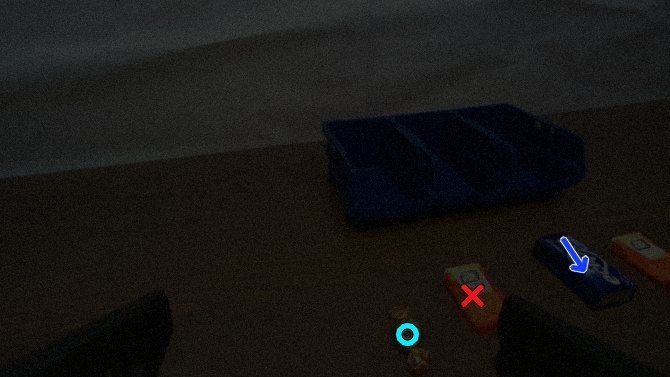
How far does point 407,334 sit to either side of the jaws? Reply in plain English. Looks like 5.6 cm right.
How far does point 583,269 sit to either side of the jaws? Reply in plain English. About 21.7 cm right.
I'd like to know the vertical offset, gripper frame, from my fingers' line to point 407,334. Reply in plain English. Jog 14.8 cm down.
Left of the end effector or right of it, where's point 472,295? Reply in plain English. My answer: right.
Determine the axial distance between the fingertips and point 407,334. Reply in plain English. 12.1 cm ahead.
